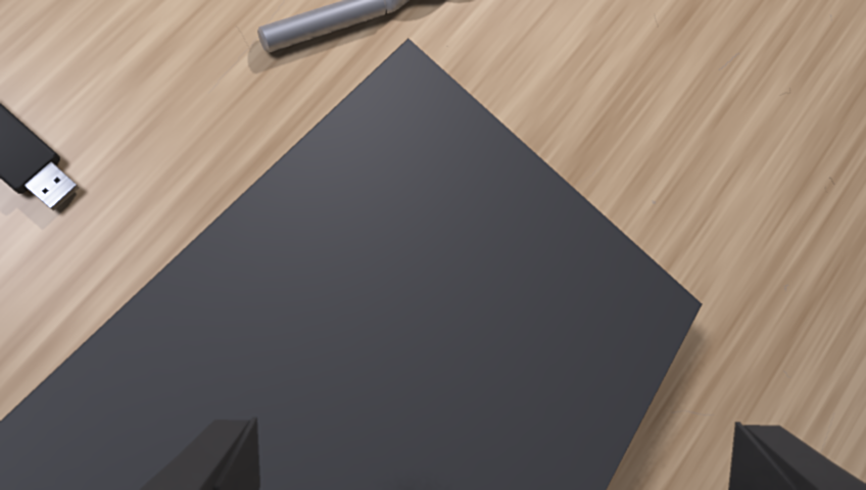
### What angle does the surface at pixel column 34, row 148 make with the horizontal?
0 deg

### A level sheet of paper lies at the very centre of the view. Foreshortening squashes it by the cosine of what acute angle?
16 deg

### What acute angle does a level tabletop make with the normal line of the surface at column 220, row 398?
76 deg

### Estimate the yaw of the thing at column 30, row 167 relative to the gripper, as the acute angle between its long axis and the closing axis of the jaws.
41 deg

